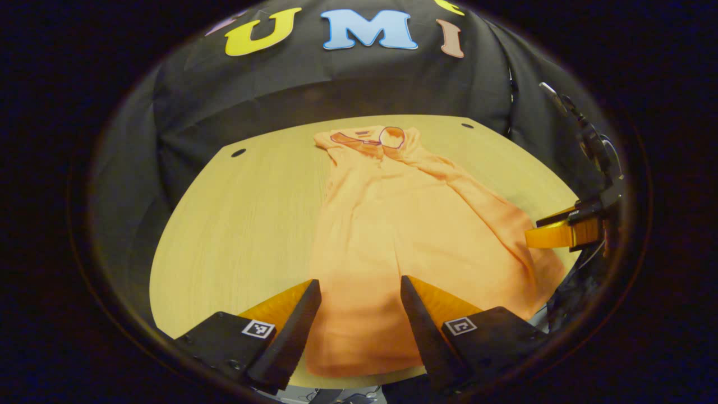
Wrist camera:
Question: From where this photo was taken, how far away is the surface at (355, 200) (centimeters)? Answer in a sentence.
Answer: The image puts the surface at (355, 200) at a depth of 28.3 centimeters.

Question: Range to the surface at (464, 322) (centimeters)? Answer in a sentence.
Answer: Judging by eye, the surface at (464, 322) is 6.1 centimeters from the camera.

Question: Which is closer to the camera if you compare the surface at (426, 109) and the surface at (327, 324)? Answer in a sentence.
Answer: The surface at (426, 109) and the surface at (327, 324) differ in depth, and the closer of them is the surface at (327, 324).

Question: I'd like to know which is nearer the camera: the surface at (512, 196) or the surface at (267, 252). Answer in a sentence.
Answer: In the depth comparison of the surface at (512, 196) and the surface at (267, 252), the closer one is the surface at (267, 252).

Question: What is the depth value of the surface at (321, 186) (centimeters)? Answer in a sentence.
Answer: The surface at (321, 186) appears at a camera distance of 32.6 centimeters.

